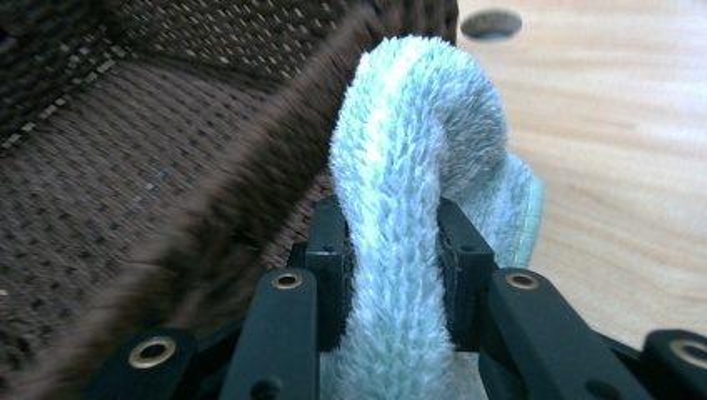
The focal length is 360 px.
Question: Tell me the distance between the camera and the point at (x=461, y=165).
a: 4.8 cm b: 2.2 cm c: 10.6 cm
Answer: c: 10.6 cm

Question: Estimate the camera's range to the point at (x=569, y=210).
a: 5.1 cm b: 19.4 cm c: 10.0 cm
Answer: b: 19.4 cm

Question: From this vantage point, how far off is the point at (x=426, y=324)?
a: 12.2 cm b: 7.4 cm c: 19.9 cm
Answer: b: 7.4 cm

